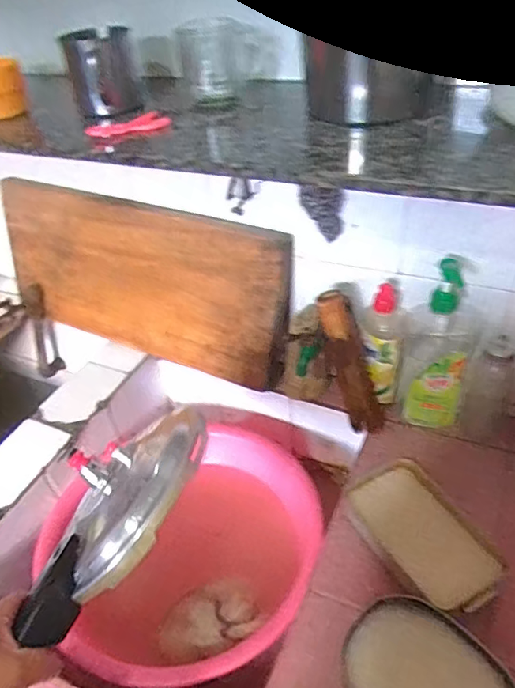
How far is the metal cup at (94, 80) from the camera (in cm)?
67.0
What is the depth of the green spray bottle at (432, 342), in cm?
74.7
